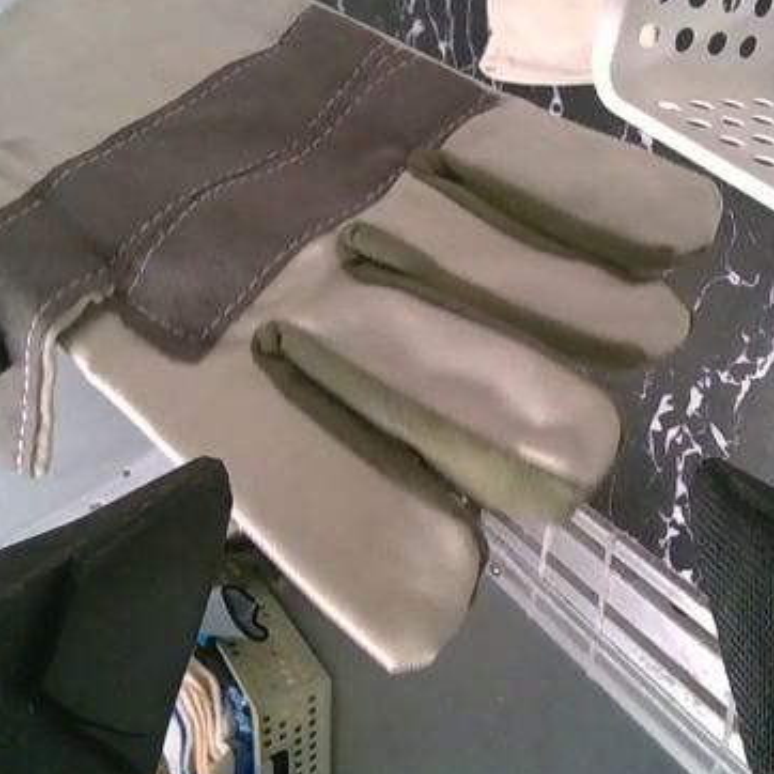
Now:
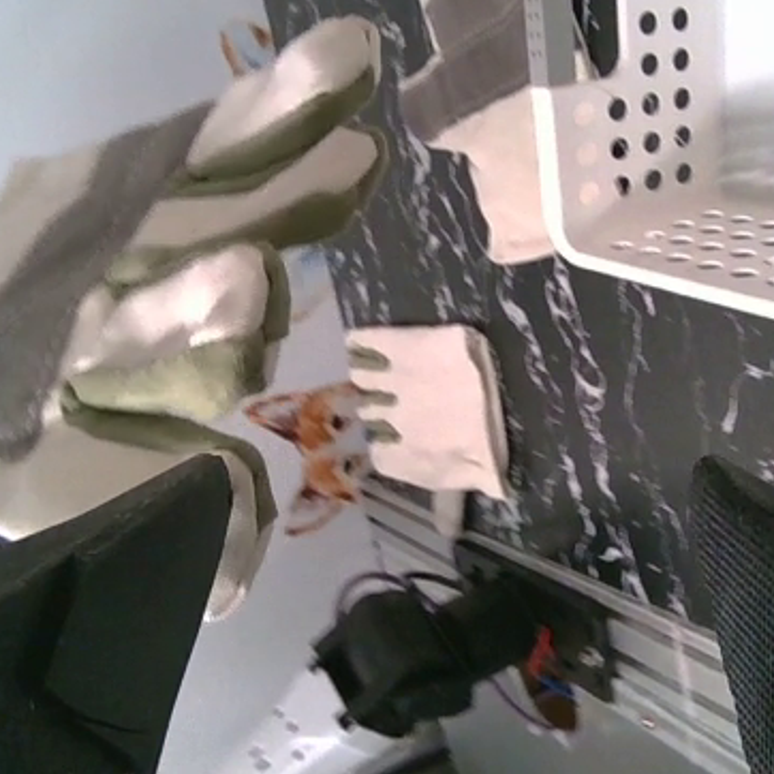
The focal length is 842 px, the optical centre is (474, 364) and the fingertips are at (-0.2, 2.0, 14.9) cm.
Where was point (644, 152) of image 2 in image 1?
[720, 9]
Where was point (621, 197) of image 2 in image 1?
[678, 52]
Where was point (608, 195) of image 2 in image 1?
[667, 45]
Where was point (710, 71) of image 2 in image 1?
out of view
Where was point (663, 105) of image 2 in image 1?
out of view
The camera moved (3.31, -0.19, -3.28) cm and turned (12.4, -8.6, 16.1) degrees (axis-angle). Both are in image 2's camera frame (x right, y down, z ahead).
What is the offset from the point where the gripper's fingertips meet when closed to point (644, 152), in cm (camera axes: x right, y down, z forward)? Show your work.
Match in image 1: (720, 9)
Lens distortion: small
Without the rotation = (720, 9) rotated by (-12.4, 8.6, -16.1) degrees = (756, 127)
Parallax in x = 756 - 644 = 112 px
Pixels from centre = 756 - 474 = 282 px
Depth = (focal length · move right - pixels from centre · move ahead) / parallax = (842 · 3.31 - 282 · (-3.28)) / 112 = (2787.02 - (-924.96)) / 112 = 3711.98 / 112 = 33.1 cm
Right of the camera = (x - centre x) · depth / focal length = (644 - 474) · 33.1 / 842 = 6.7 cm
Down from the camera = (y - centre y) · depth / focal length = (152 - 364) · 33.1 / 842 = -8.3 cm
From the fingertips = (right, down, depth) - fingertips = (6.7, -8.3, 33.1) - (-0.2, 2.0, 14.9) = (6.9, -10.3, 18.2) cm
Would the fingertips close on that exact spot? no
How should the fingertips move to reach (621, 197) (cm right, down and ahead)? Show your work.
Match in image 1: (678, 52)
Lens distortion: small
Without the rotation = (678, 52) rotated by (-12.4, 8.6, -16.1) degrees = (730, 177)
Parallax in x = 730 - 621 = 109 px
Pixels from centre = 730 - 474 = 256 px
Depth = (focal length · move right - pixels from centre · move ahead) / parallax = (842 · 3.31 - 256 · (-3.28)) / 109 = (2787.02 - (-839.68)) / 109 = 3626.7 / 109 = 33.3 cm
Right of the camera = (x - centre x) · depth / focal length = (621 - 474) · 33.3 / 842 = 5.8 cm
Down from the camera = (y - centre y) · depth / focal length = (197 - 364) · 33.3 / 842 = -6.6 cm
From the fingertips = (right, down, depth) - fingertips = (5.8, -6.6, 33.3) - (-0.2, 2.0, 14.9) = (6.0, -8.6, 18.4) cm
Would the fingertips close on that exact spot? no
